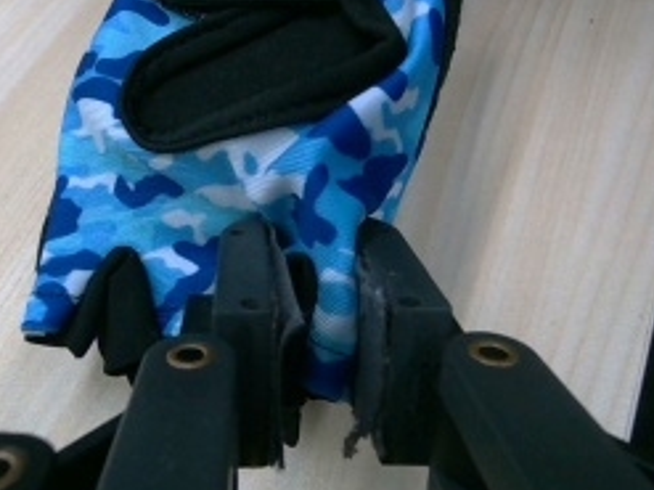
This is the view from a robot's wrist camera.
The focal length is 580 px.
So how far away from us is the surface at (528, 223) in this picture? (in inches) around 5.6 in
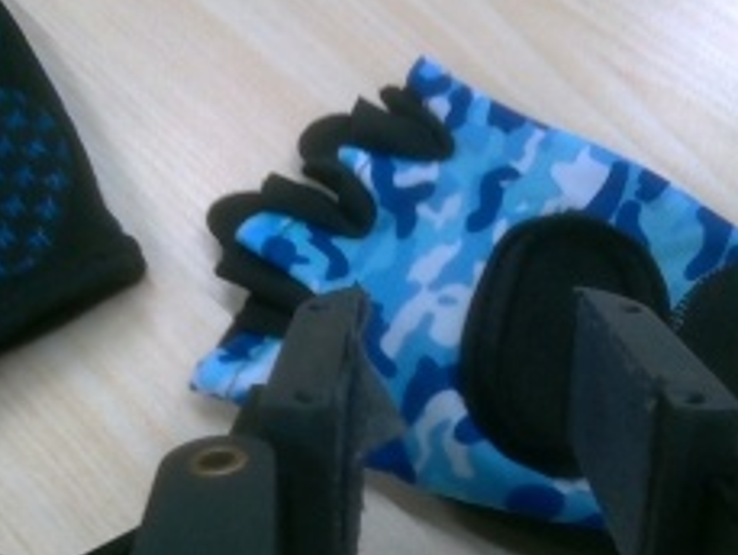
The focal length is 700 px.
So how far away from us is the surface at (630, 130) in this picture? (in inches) around 6.7 in
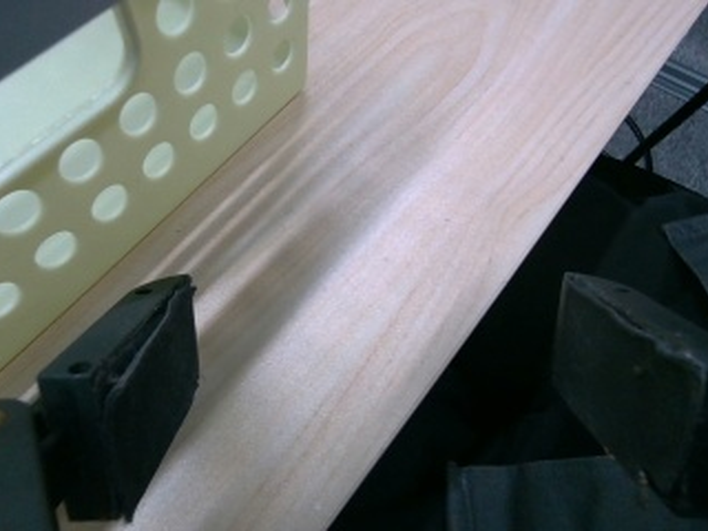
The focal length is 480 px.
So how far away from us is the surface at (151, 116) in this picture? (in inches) around 3.9 in
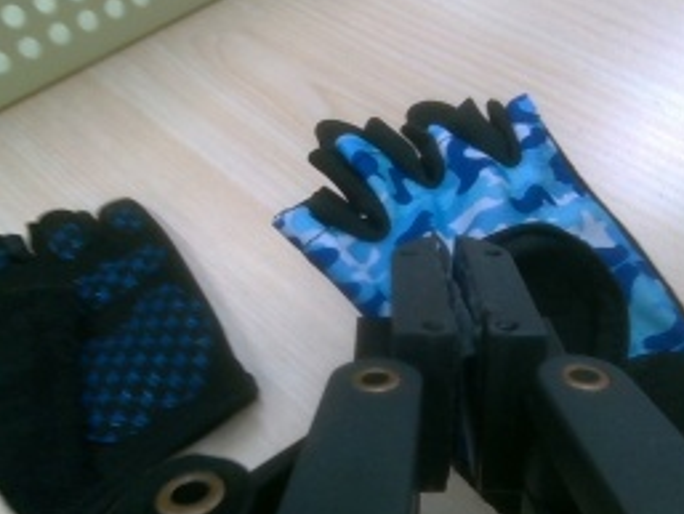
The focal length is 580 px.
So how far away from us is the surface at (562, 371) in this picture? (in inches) around 2.7 in
